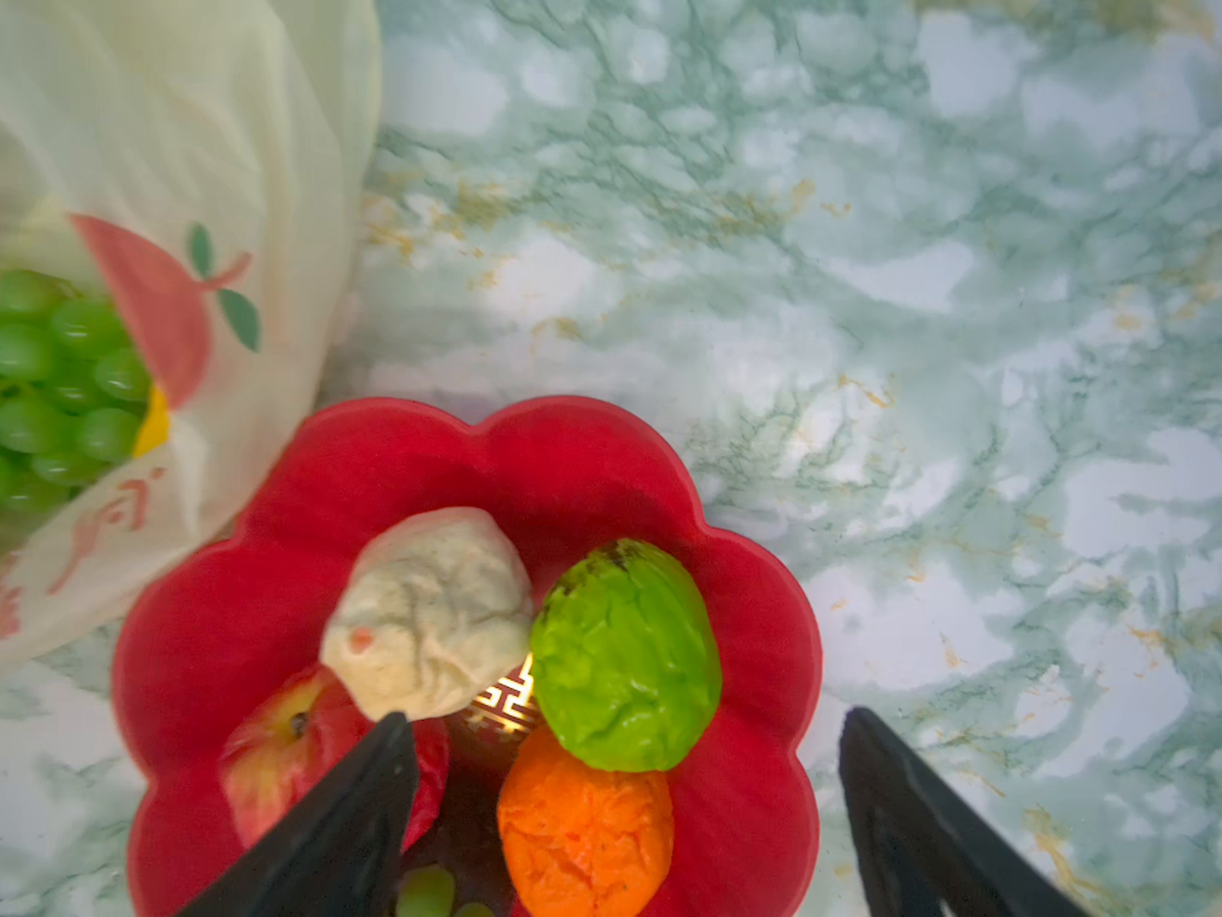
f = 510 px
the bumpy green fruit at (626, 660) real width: 6.0 centimeters
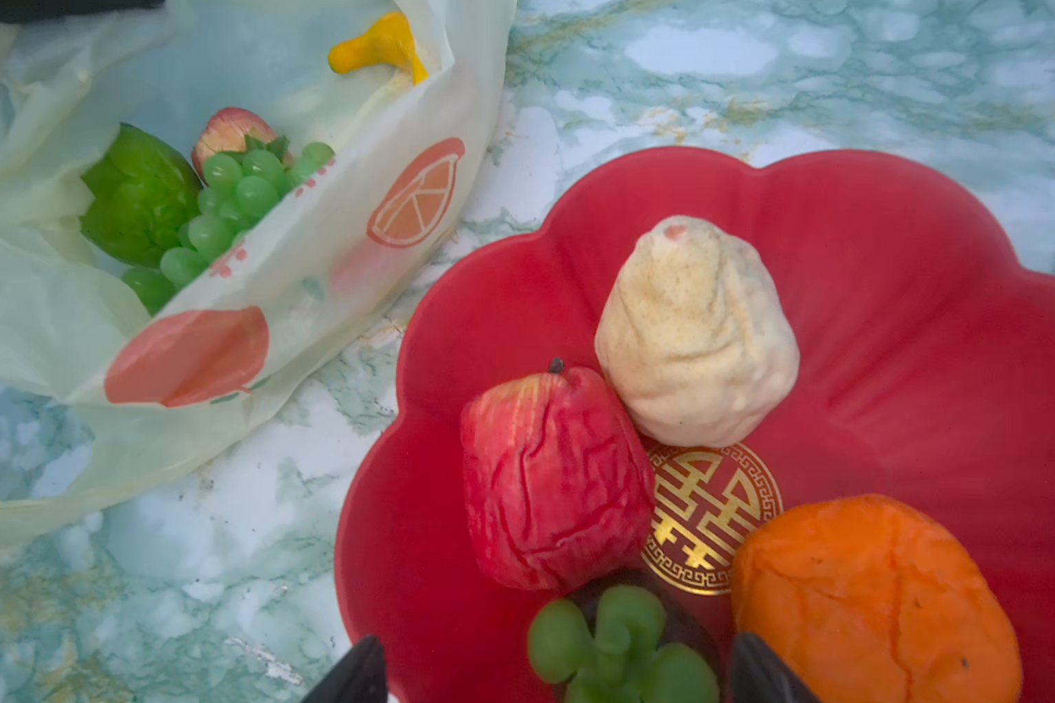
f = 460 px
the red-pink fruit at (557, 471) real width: 6.1 centimeters
